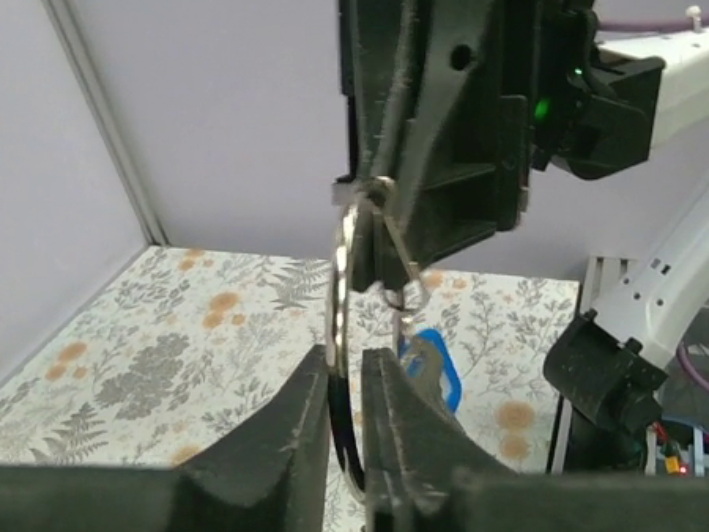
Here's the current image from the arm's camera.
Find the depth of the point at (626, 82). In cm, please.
31.9 cm.
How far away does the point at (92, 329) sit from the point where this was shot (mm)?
895 mm.
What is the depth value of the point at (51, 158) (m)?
0.908 m.
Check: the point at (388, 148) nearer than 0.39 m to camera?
Yes.
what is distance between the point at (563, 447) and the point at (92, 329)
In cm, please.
66.9 cm.
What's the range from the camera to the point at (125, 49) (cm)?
90.3 cm.
